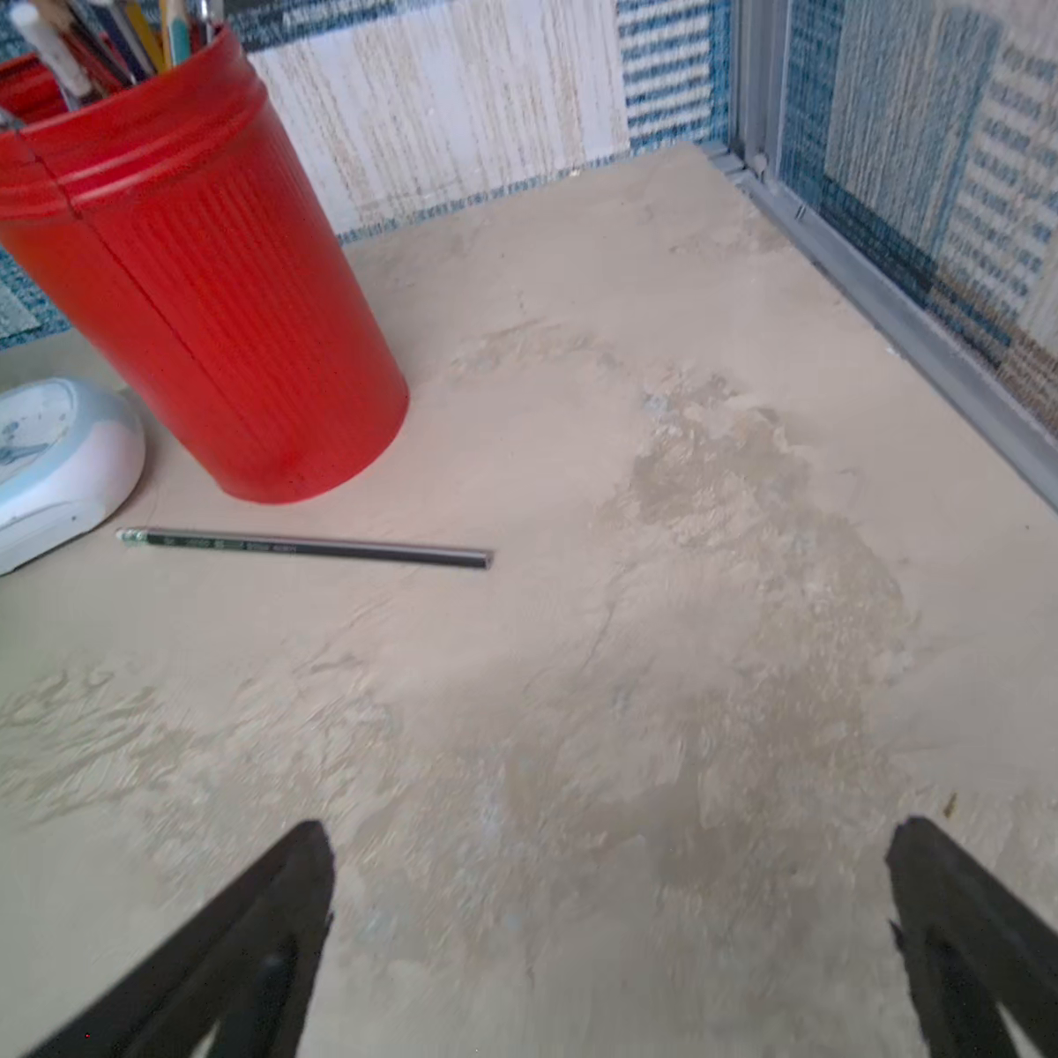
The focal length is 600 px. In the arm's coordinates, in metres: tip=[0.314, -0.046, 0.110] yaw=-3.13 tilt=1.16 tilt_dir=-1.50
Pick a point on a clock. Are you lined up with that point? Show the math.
Clock: pixel (24, 468)
Where the gripper would land if lowered straight down: (661, 950)
Gap right in the image: about -0.285 m
Gap up in the image: about 0.170 m
Image right, in the arm's axes = (cos(yaw), sin(yaw)) = (cos(-3.13), sin(-3.13)) = (-1.000, -0.012)
Image up, in the arm's axes = (-sin(yaw), cos(yaw)) = (0.012, -1.000)
Move = gap right * image right + gap up * image up = -0.285 * (-1.000, -0.012) + 0.170 * (0.012, -1.000) = (0.287, -0.167) m
Goal = tip + move = (0.314, -0.046) + (0.287, -0.167) = (0.601, -0.213) m
Distance to move = sqrt(0.287^2 + (-0.167)^2) = 0.332 m
Lined up (within 0.02 m)? 0.332 >= 0.02, so no
